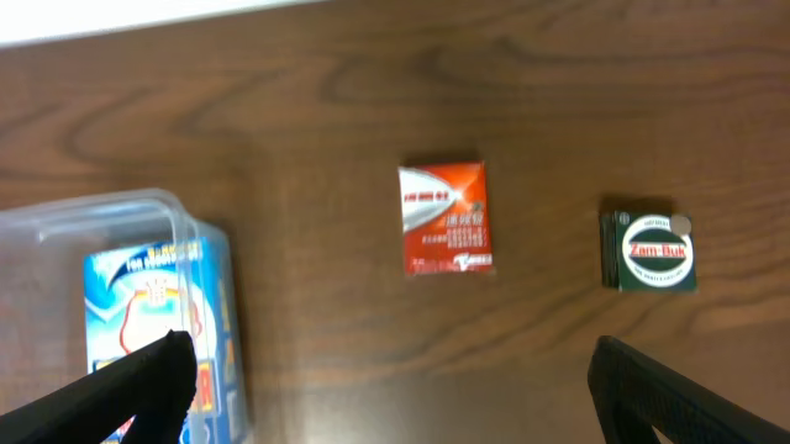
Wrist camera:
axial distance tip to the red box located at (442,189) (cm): 22.8
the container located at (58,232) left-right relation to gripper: left
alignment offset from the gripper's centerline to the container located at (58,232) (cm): left 23.3, down 5.1
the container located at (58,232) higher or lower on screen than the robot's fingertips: higher
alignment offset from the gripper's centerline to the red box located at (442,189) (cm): right 3.9, down 3.9
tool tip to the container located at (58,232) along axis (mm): 175
